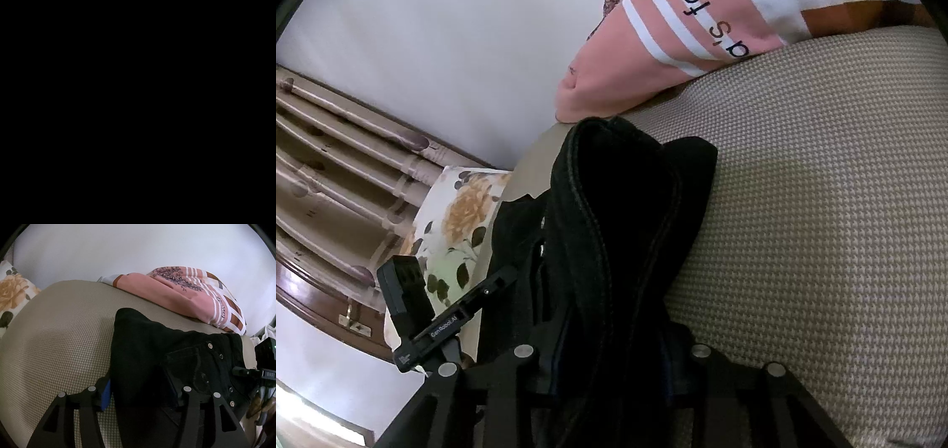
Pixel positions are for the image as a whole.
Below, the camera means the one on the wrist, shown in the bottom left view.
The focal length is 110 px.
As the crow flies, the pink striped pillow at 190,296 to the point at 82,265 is 42.2 cm.
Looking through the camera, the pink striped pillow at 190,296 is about 22.5 cm away.
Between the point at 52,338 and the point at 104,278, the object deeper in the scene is the point at 104,278.
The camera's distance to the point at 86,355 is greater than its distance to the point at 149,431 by 6.4 cm.
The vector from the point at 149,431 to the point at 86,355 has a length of 11.9 cm.
